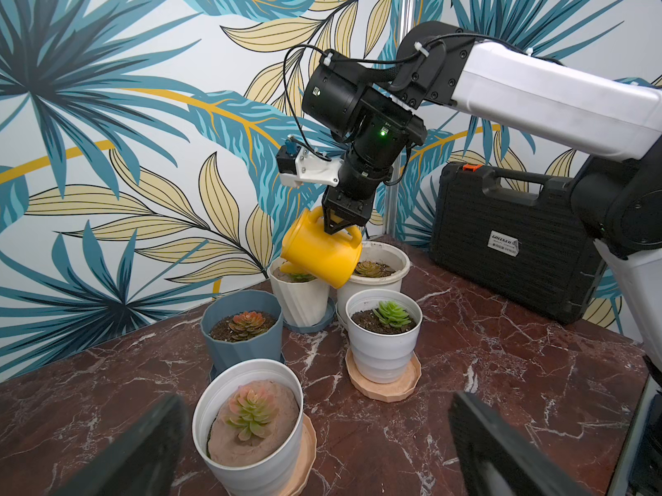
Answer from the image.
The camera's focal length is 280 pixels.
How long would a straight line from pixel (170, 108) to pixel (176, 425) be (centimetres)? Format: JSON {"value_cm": 64.0}
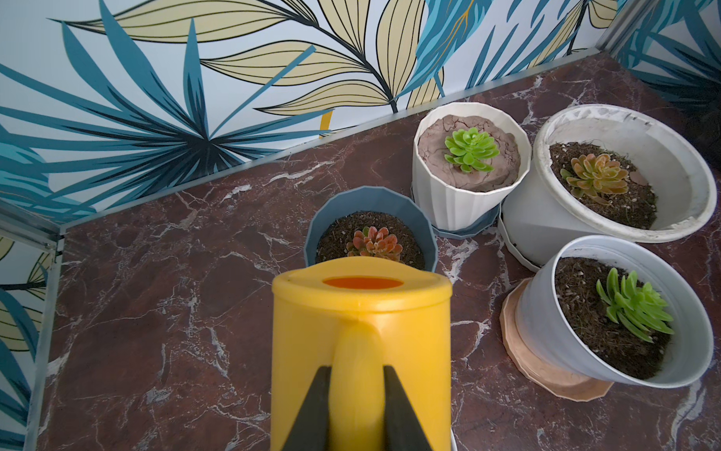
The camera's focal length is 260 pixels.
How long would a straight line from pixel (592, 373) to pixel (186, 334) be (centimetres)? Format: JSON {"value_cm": 49.5}
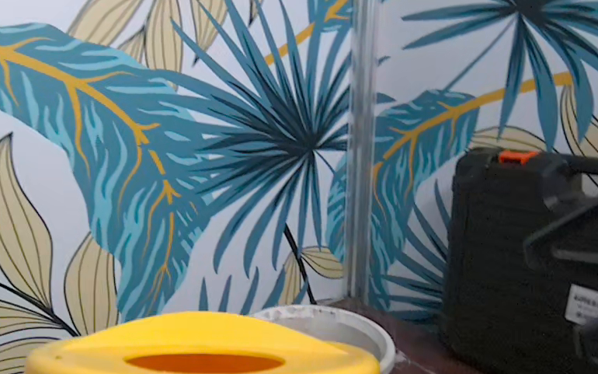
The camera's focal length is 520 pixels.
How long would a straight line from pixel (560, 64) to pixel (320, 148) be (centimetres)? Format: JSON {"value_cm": 36.6}
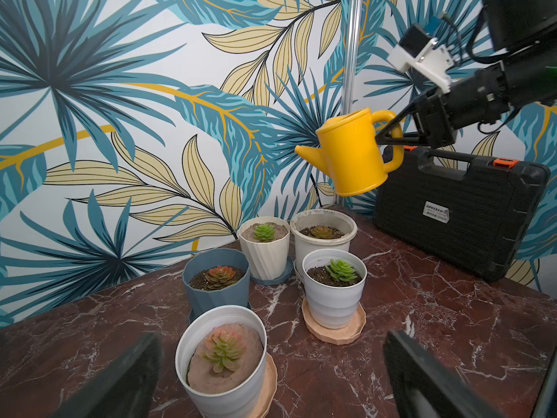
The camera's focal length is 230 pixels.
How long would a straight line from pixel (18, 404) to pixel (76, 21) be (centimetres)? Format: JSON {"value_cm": 66.4}
